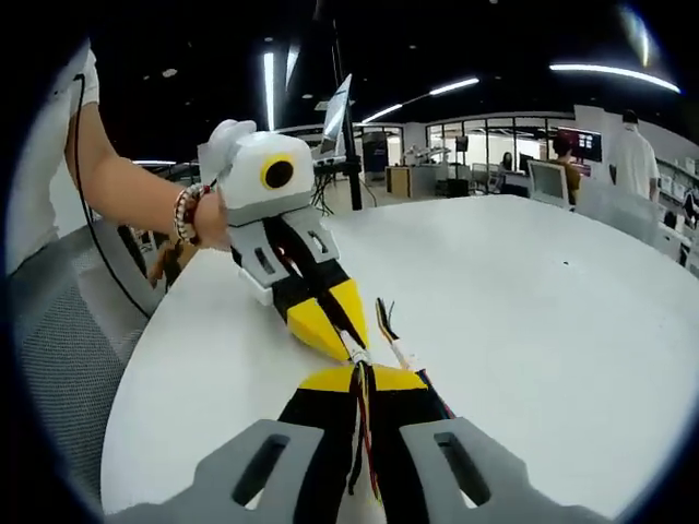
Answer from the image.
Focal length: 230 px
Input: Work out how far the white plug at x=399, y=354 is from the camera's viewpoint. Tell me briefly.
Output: Maybe 15.9 centimetres.
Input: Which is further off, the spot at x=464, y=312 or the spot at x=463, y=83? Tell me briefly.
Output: The spot at x=463, y=83 lies farther out.
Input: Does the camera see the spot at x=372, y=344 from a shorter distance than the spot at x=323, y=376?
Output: no
